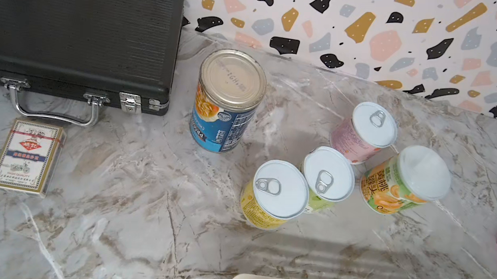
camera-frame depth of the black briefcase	36.0 cm
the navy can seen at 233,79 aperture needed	7.6 cm
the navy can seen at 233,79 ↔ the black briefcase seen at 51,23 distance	25.6 cm
